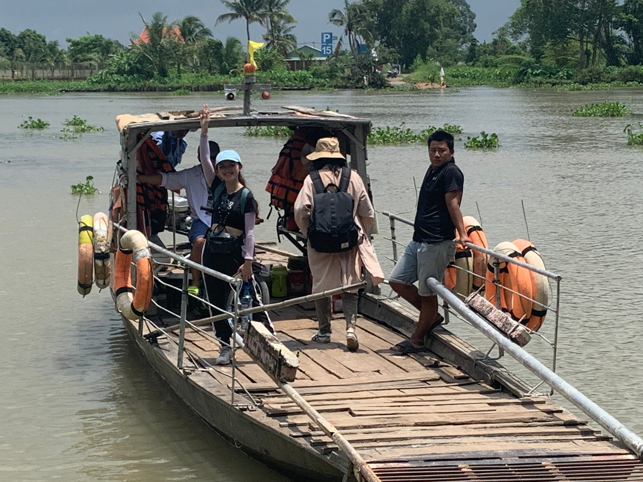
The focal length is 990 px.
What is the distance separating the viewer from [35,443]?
7.28 meters

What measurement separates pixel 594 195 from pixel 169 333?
1209 cm

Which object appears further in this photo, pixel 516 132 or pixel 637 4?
pixel 637 4

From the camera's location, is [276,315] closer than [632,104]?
Yes

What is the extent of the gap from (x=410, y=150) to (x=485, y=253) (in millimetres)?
20406

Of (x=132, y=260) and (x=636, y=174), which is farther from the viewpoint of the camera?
(x=636, y=174)

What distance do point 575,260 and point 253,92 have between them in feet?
20.2

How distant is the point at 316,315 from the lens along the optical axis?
8578 millimetres

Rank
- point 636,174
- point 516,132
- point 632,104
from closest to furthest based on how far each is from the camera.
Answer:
point 636,174 → point 516,132 → point 632,104

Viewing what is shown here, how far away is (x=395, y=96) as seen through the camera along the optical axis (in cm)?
6344

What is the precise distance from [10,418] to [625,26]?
7869cm

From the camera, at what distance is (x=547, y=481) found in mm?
4867

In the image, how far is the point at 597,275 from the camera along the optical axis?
38.9ft

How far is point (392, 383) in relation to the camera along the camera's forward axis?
257 inches

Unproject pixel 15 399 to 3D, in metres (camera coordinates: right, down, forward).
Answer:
(-2.55, 1.33, 8.21)

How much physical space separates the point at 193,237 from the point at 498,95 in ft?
181

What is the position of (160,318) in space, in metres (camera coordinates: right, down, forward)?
(-1.39, 0.67, 8.54)

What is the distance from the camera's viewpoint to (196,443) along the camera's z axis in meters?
7.06

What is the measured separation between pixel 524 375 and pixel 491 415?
2.91m

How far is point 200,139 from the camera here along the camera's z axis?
7.70 m

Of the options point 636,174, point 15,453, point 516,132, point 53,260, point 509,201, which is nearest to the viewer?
point 15,453

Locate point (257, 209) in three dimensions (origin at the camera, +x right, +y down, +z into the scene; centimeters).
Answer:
(-46, -23, 715)

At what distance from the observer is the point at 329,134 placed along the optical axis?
344 inches
